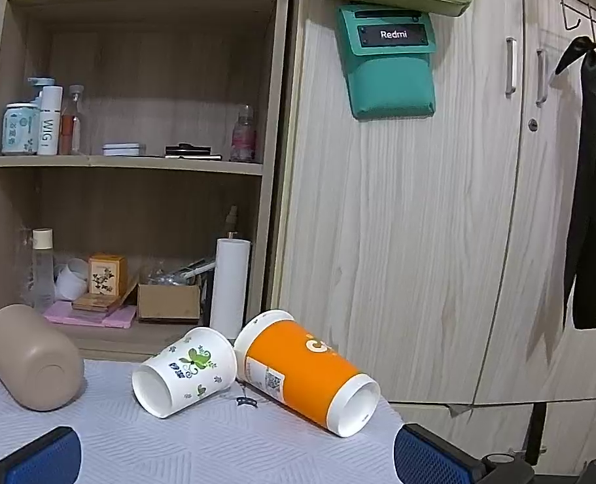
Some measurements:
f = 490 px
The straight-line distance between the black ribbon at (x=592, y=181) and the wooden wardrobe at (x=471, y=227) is 0.224 m.
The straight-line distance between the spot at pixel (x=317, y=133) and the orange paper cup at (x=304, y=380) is 0.403 m.
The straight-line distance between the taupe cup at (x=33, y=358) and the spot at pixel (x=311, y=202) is 0.466 m.
